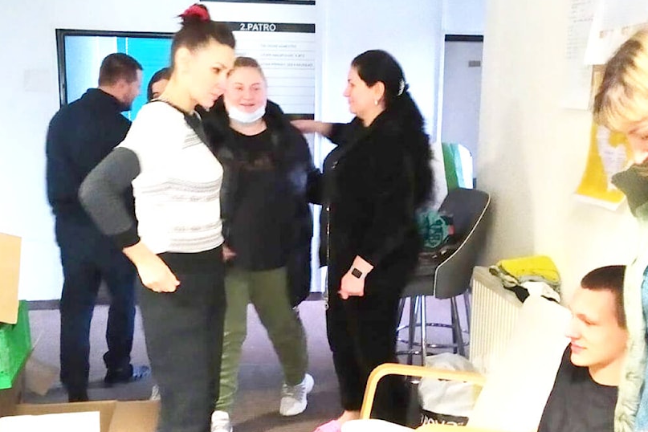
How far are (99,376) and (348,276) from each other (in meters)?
1.54

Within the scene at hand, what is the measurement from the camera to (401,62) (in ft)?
15.4

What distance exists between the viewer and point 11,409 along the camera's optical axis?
2481mm

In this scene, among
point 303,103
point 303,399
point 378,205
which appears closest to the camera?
point 378,205

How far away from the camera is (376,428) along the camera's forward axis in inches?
79.6

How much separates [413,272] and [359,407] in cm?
58

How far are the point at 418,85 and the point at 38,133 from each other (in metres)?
2.44

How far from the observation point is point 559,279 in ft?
7.63

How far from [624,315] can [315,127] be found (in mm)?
1582

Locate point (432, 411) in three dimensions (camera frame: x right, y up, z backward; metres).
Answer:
(0.36, -0.65, -2.35)

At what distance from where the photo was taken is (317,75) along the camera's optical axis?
458cm

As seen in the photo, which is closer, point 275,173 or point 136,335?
point 275,173

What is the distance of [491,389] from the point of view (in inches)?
82.3

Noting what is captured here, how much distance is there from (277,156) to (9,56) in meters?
2.46

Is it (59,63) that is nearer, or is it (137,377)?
(137,377)

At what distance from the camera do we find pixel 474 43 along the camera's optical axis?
16.0ft

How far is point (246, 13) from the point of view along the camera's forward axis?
4443mm

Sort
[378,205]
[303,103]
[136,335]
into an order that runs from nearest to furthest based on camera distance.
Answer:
[378,205]
[136,335]
[303,103]

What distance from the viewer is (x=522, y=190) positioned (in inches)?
102

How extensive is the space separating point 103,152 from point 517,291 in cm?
162

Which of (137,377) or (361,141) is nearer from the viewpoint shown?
(361,141)

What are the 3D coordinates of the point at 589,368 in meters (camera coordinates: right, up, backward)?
(0.57, -0.33, -1.53)

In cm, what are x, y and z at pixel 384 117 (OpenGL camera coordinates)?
(20, 32, -233)
